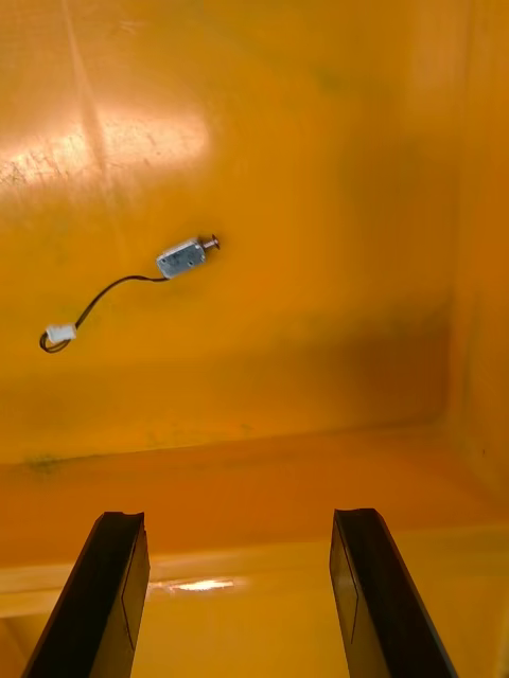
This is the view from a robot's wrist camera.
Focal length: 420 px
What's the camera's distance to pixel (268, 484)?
It's about 20.3 centimeters away.

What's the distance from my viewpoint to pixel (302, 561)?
It's roughly 17.6 centimeters from the lens.

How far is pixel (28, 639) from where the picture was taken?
The depth is 30.2 centimeters.

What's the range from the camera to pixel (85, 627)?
Depth: 7.1 centimeters.

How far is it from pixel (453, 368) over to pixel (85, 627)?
approx 19.6 centimeters

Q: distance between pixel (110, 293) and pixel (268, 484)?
Somewhere around 12.0 centimeters.

